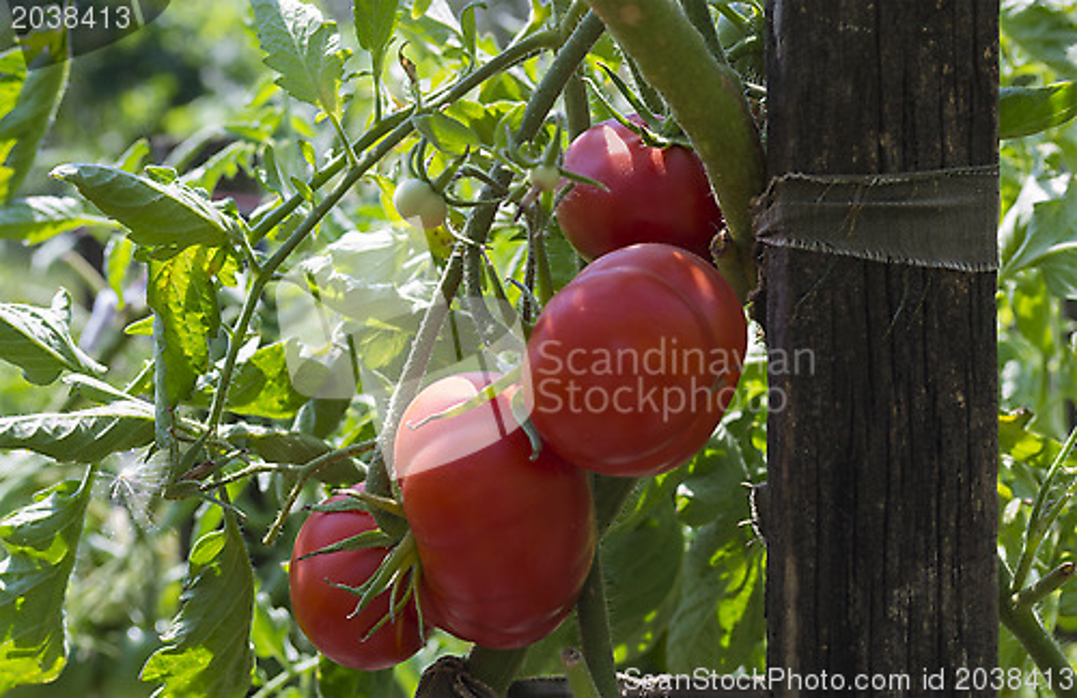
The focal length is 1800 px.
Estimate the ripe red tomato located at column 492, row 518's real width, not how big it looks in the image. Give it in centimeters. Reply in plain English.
The ripe red tomato located at column 492, row 518 is roughly 5.7 centimeters across.
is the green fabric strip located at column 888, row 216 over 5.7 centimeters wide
No.
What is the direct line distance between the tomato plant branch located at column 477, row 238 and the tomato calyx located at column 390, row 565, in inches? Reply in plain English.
The distance from the tomato plant branch located at column 477, row 238 to the tomato calyx located at column 390, row 565 is 4.5 inches.
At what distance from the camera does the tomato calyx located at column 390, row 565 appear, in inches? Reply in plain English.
The camera sees the tomato calyx located at column 390, row 565 at a depth of 22.2 inches.
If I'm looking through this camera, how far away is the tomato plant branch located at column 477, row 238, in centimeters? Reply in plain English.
Measured from the camera, the tomato plant branch located at column 477, row 238 is 60.0 centimeters away.
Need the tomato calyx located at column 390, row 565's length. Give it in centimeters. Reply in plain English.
The estimated length of the tomato calyx located at column 390, row 565 is 5.0 centimeters.
